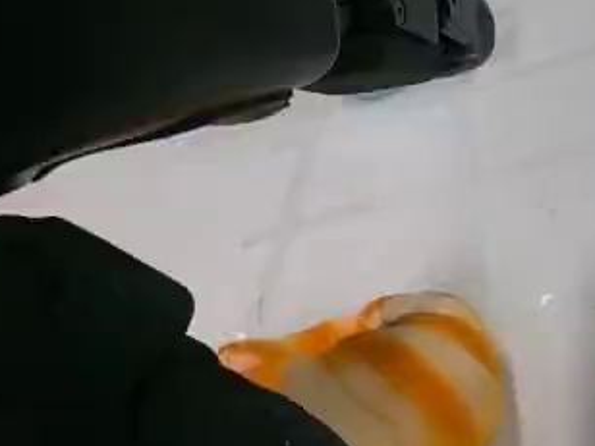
Operator: Is the distance from the camera to the point at column 252, row 209 greater than the distance to the point at column 538, row 232?
A: Yes
B: No
Robot: A
Operator: distance from camera to the point at column 288, row 288?
A: 33 cm
B: 51 cm
Robot: A
Operator: Check whether the distance from the camera to the point at column 284, row 381 exceeds 35 cm.
A: No
B: Yes
Robot: A
Operator: Which is at a greater distance from the camera, the point at column 410, row 377 or the point at column 485, row 132?
A: the point at column 410, row 377
B: the point at column 485, row 132
Robot: B
Operator: How far is the point at column 223, row 306 from where the picture was taken?
A: 51 cm
B: 35 cm
Robot: B
Operator: What's the length of the vector from the point at column 410, row 377 to the point at column 538, row 232?
A: 17 cm
B: 12 cm
Robot: B
